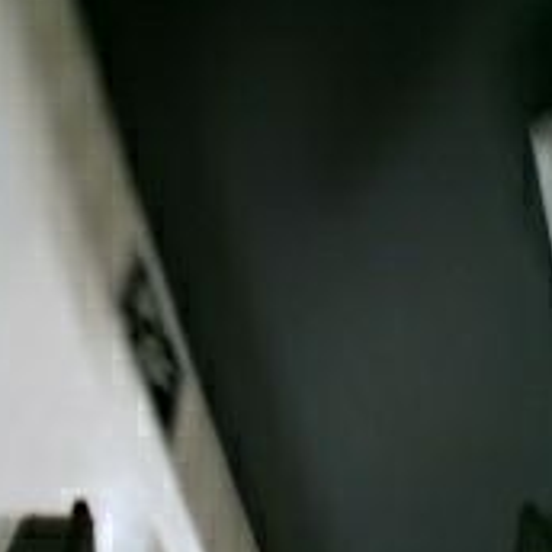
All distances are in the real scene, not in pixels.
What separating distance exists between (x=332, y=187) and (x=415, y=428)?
0.046m

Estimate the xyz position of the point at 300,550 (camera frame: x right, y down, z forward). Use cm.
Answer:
(0.7, 4.4, 14.5)

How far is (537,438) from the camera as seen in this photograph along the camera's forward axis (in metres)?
0.144

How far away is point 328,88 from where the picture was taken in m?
0.120

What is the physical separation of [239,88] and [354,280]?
0.132 ft

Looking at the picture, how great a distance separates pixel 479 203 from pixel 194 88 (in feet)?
0.239

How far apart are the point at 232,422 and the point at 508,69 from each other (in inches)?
3.34

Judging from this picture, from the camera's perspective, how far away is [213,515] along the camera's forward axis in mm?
127

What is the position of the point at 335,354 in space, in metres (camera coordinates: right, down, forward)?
(0.016, 0.012, 0.134)

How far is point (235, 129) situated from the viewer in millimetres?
120

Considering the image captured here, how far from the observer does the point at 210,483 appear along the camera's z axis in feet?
0.420

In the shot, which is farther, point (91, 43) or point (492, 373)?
point (492, 373)

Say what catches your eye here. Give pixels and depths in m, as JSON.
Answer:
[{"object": "white slab", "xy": [4, 277], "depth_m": 0.122}]

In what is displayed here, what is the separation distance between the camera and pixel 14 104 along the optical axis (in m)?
0.107

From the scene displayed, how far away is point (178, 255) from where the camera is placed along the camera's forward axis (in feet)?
0.411

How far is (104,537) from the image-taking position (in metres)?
0.138

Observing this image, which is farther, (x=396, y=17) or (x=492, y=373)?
(x=492, y=373)
